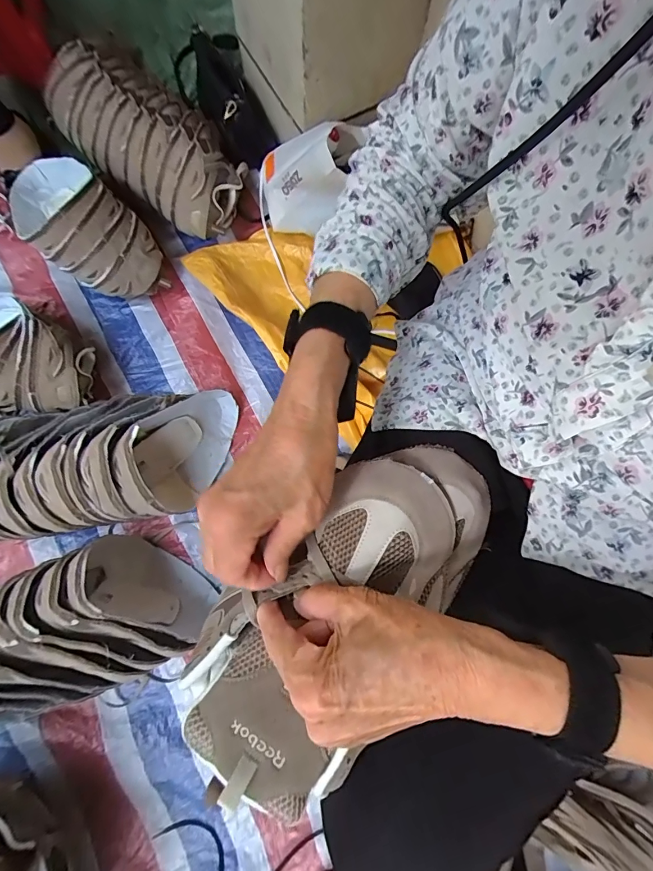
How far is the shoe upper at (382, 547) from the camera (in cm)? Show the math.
Endpoints: (446, 448), (215, 801)
Actual size ≈ 29.8 cm
Size in the image = √((446 - 215)² + (801 - 448)²) = 422 px
Focal length ≈ 390 px
Depth = focal length × actual size / size in the image = 390 × 29.8 / 422 = 27.5 cm
